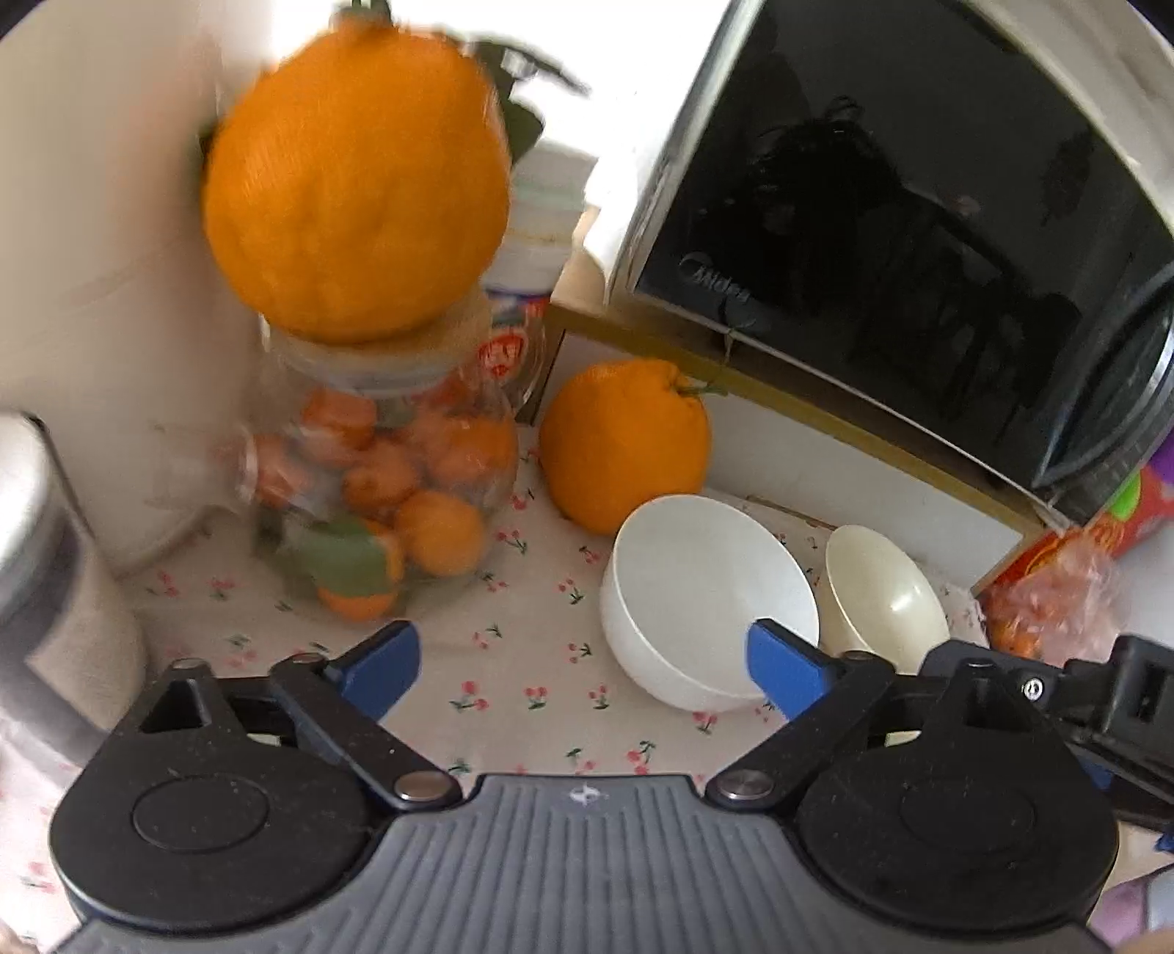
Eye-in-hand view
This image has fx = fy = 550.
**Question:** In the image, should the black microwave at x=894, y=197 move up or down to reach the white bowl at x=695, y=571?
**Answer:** down

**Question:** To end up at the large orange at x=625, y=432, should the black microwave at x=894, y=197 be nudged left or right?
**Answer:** left

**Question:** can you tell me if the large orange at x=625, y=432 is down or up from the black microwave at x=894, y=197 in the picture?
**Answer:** down

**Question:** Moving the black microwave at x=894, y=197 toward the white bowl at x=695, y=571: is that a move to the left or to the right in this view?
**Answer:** left

